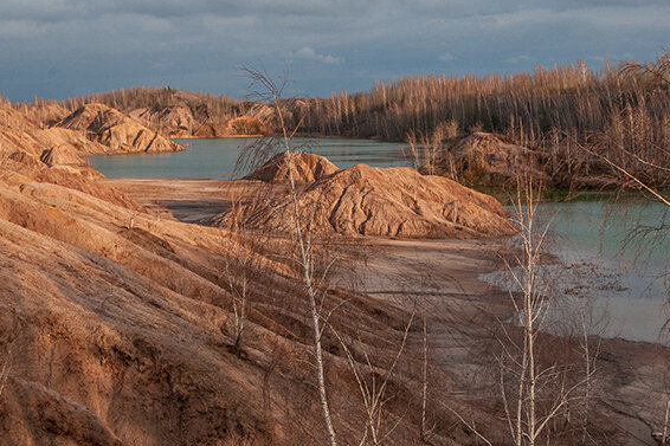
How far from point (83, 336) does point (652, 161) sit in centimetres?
665

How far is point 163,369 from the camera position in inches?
390

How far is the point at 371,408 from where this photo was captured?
28.5 feet

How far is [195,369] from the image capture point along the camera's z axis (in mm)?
10086

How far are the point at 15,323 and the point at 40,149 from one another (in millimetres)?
40222

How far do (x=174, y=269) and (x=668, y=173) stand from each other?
10257mm

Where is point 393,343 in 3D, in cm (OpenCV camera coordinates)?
(112, 243, 1625)

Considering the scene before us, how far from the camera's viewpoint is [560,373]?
49.1ft

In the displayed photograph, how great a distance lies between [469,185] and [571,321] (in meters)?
24.9

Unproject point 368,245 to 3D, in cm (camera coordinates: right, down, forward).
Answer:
(97, 69, 2505)

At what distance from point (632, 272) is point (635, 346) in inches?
334

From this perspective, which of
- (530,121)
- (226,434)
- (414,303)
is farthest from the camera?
(530,121)

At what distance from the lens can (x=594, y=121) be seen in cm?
5064

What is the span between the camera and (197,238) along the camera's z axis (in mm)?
20542

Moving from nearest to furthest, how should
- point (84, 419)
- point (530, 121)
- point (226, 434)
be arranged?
point (84, 419) < point (226, 434) < point (530, 121)

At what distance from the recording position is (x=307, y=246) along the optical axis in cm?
811

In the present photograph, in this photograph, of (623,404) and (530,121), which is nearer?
(623,404)

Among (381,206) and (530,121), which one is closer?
(381,206)

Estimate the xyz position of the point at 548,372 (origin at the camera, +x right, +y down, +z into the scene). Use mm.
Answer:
(3284, 2325, 12990)

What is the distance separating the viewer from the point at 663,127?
7350 millimetres

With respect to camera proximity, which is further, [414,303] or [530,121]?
[530,121]

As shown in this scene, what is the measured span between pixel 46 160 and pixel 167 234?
29.6m

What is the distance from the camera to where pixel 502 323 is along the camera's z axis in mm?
20067
